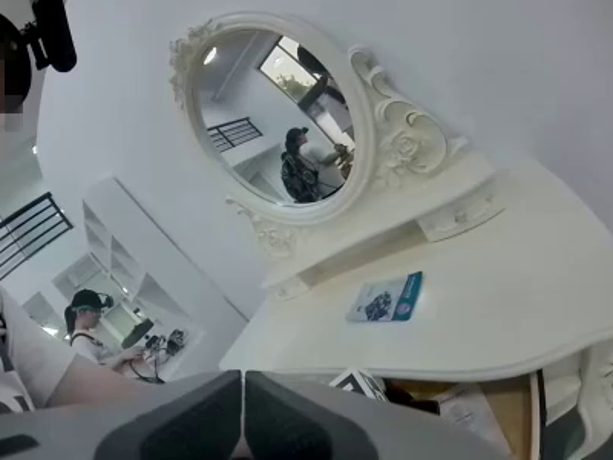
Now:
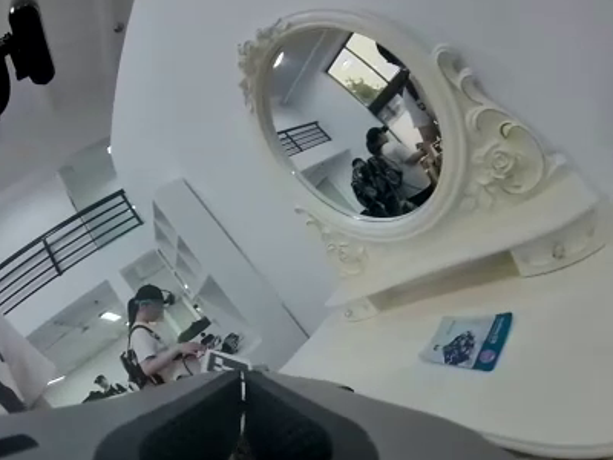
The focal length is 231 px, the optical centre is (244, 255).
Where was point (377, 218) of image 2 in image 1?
[302, 204]
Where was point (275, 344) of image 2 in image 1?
[218, 334]
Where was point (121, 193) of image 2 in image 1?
[48, 197]
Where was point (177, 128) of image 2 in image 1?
[106, 124]
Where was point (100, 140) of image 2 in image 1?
[26, 139]
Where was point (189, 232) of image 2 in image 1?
[122, 231]
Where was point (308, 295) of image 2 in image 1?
[246, 283]
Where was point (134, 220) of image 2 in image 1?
[63, 224]
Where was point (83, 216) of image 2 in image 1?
[9, 225]
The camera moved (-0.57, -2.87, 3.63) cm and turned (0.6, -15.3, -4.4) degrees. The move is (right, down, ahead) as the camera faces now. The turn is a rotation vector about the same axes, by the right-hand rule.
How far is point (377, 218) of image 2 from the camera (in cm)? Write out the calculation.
In image 1: (302, 204)
Lens distortion: too large to triangulate
Depth: about 61.3 cm
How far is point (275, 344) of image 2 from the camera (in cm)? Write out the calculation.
In image 1: (218, 334)
Lens distortion: small
Corrected for the turn = (218, 334) rotated by (-0.6, 15.3, 4.4) degrees = (274, 337)
Shift in y = 337 - 344 = -7 px, too small to triangulate
Depth: about 131.8 cm
